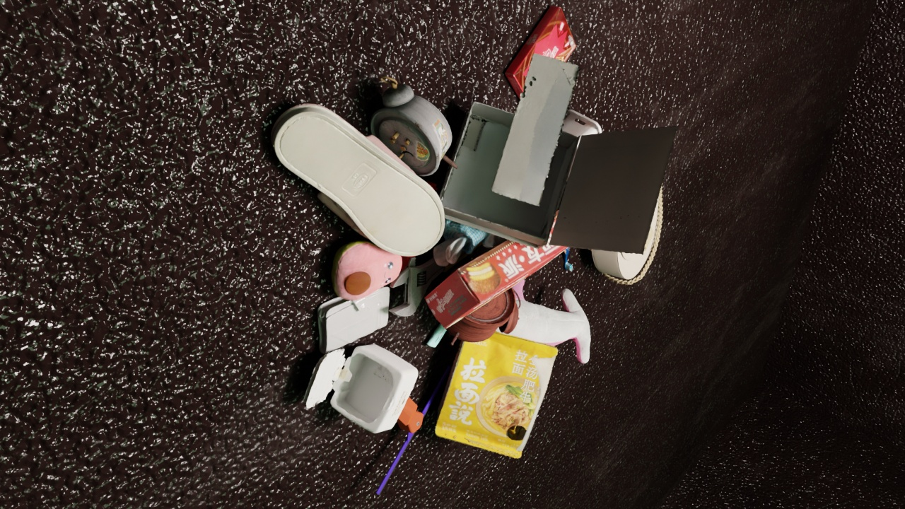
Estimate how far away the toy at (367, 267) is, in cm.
88.8
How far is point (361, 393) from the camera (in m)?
0.87
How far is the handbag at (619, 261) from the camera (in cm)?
138.1
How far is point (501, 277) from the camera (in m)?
0.96
